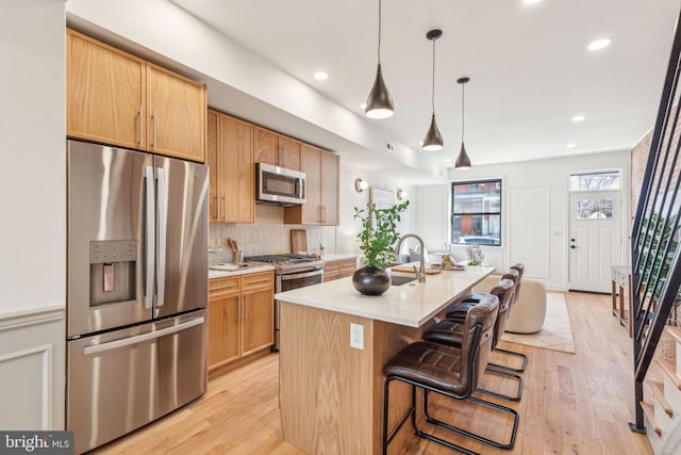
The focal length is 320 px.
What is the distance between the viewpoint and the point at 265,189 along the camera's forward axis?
342 cm

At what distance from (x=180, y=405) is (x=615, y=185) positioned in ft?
25.3

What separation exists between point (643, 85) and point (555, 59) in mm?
1335

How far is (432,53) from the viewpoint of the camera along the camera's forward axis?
275 cm

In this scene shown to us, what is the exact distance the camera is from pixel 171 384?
85.7 inches

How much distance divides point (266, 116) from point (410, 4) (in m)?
1.62

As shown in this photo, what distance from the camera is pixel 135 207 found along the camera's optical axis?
1977 millimetres

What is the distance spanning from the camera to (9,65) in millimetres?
1511

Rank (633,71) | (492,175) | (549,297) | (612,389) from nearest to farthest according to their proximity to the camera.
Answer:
(612,389) < (633,71) < (549,297) < (492,175)

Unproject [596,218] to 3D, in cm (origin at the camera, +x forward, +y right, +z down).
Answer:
(628, 496, -17)

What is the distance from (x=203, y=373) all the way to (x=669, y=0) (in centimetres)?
407

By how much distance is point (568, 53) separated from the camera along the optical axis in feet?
9.03

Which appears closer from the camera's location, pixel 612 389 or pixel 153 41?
pixel 153 41

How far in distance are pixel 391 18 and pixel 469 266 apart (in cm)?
234

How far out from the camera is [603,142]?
5453 mm

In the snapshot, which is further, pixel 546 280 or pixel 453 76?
pixel 546 280

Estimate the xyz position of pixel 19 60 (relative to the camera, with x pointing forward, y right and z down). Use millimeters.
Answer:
(1542, -1527, -795)

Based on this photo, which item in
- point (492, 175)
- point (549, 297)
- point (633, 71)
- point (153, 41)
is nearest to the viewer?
point (153, 41)

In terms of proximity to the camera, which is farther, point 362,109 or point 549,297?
point 549,297

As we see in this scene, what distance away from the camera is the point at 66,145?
171cm

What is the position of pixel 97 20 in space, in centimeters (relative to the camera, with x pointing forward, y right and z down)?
(180, -135, -115)

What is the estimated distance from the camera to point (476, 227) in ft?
25.2

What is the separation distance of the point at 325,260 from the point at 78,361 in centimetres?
257
